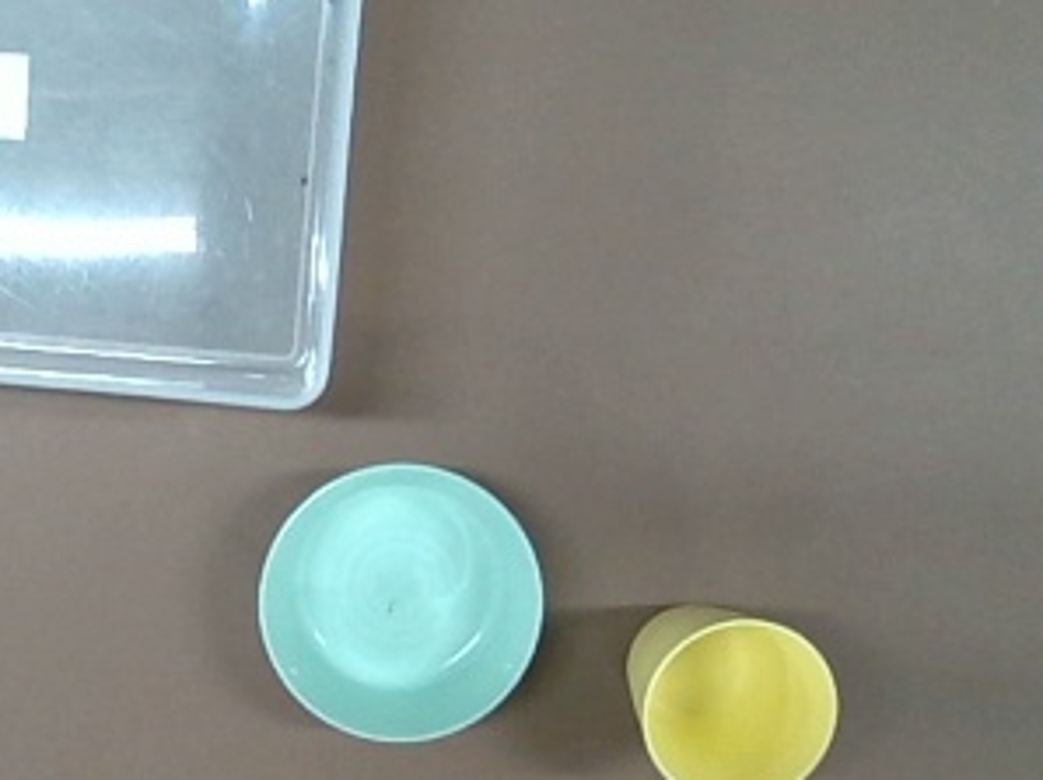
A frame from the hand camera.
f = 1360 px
How wide should I open the fingers to get around the bowl @ 397,603? Use centimetres. Roughly is fine. I'd estimate 12 cm.
